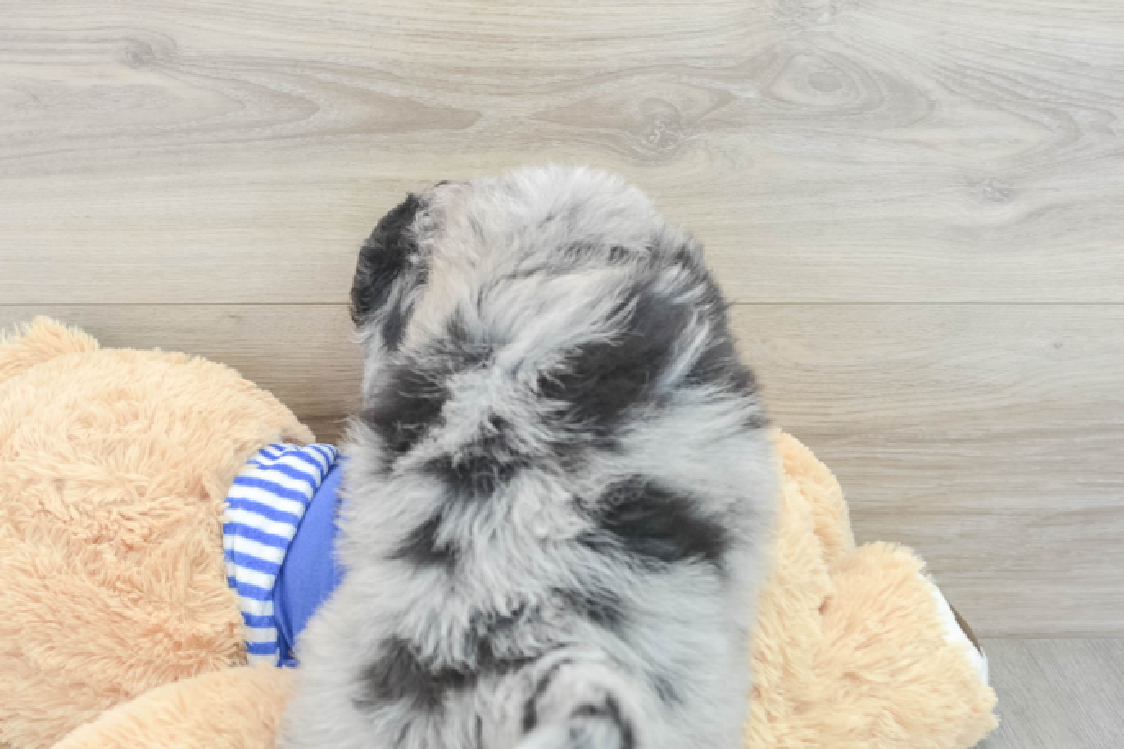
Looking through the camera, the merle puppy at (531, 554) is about 54.6 centimetres away.
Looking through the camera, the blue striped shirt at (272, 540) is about 64.4 centimetres away.
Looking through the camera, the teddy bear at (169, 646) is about 64.0 centimetres away.
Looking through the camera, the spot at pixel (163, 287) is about 74.0 centimetres away.
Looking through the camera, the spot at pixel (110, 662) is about 63.8 centimetres away.
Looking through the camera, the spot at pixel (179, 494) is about 65.3 centimetres away.
